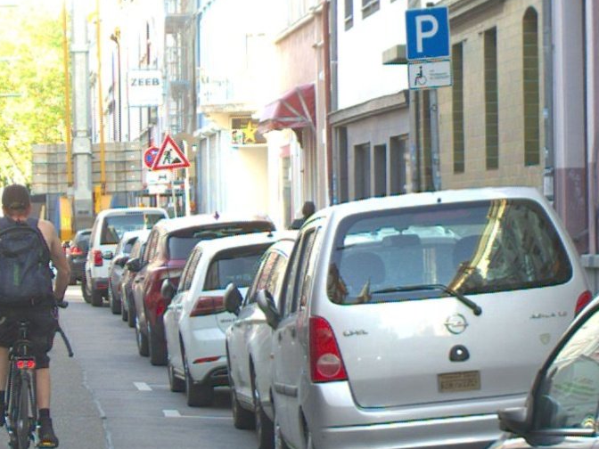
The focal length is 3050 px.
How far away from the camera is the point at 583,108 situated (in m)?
30.3

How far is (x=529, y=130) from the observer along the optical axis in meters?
34.1

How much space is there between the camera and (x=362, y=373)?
51.1 ft

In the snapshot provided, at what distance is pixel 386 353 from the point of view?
1560cm

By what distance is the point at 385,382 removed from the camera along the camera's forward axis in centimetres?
1568

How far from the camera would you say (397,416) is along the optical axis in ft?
51.4

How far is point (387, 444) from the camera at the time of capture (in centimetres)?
1555
